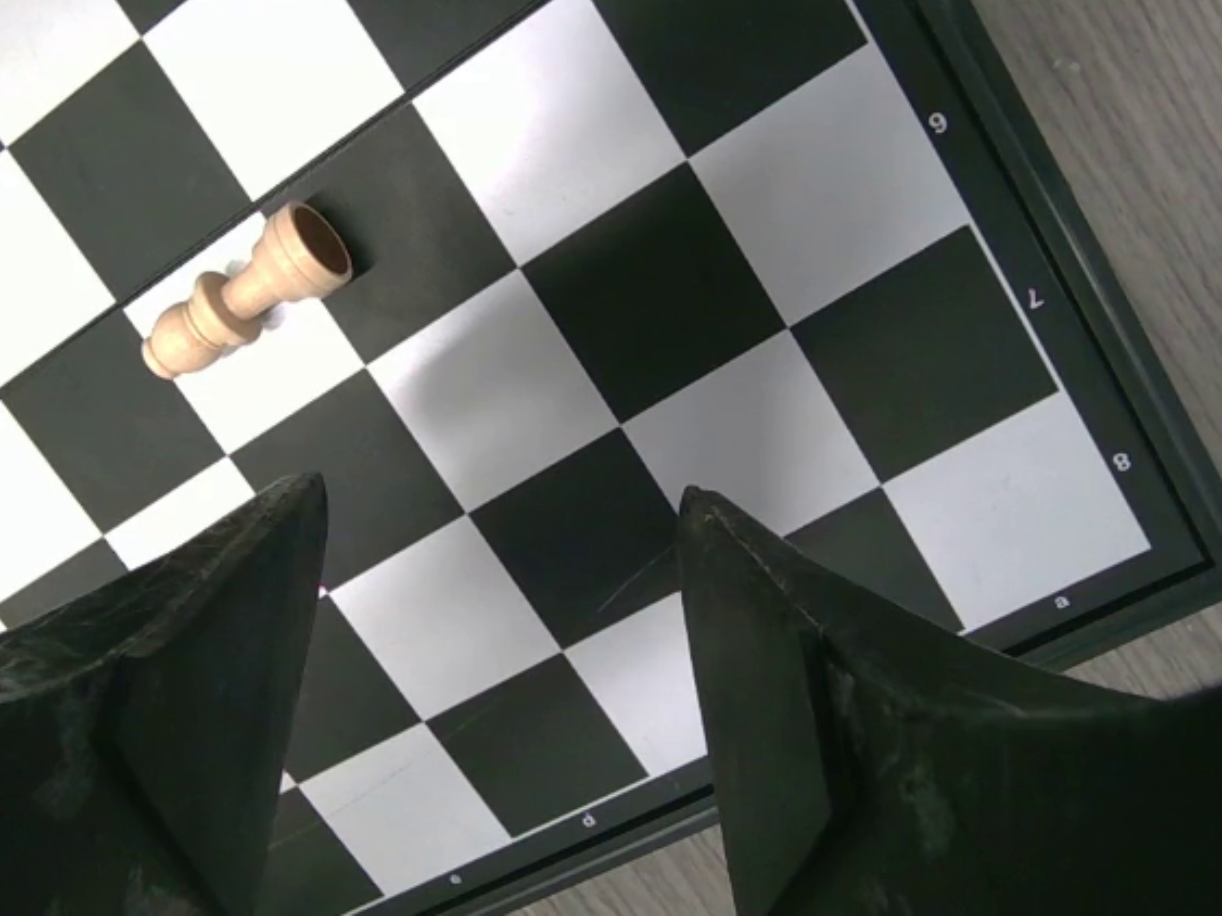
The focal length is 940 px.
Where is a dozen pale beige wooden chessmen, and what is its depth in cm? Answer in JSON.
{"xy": [300, 265], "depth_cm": 16.4}
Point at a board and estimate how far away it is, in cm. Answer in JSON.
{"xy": [626, 96], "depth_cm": 16.4}
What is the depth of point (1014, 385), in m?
0.17
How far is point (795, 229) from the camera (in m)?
0.17
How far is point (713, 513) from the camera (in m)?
0.13
